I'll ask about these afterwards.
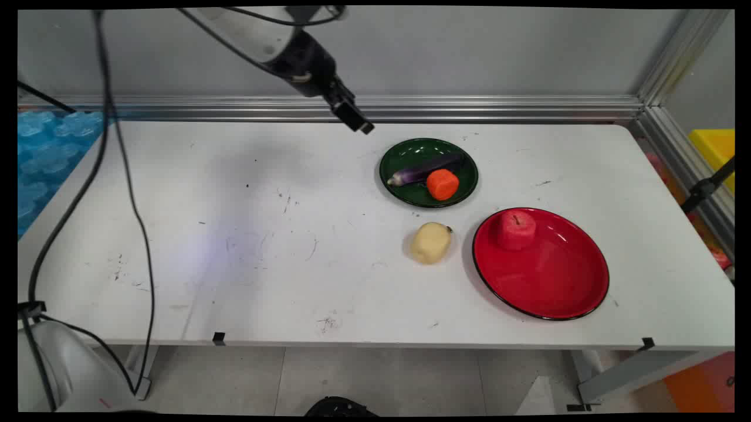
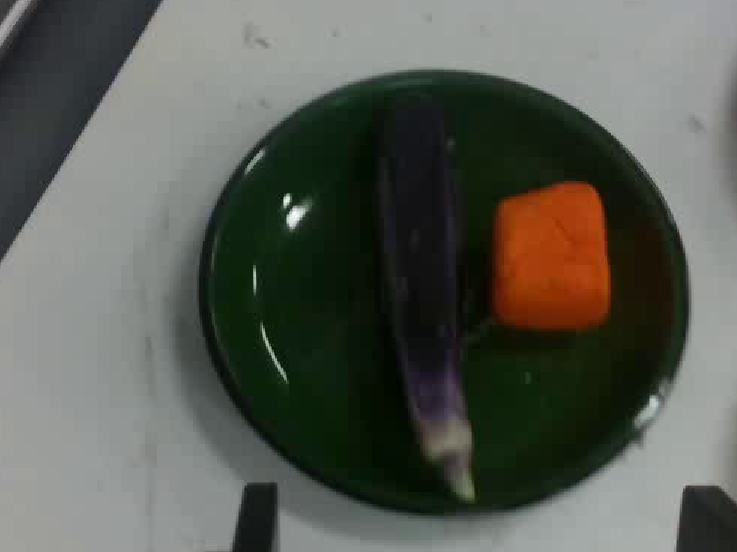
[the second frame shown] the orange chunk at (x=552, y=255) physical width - 4.9 centimetres
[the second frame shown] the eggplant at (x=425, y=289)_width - 3.2 centimetres
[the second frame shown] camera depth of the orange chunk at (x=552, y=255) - 39.2 centimetres
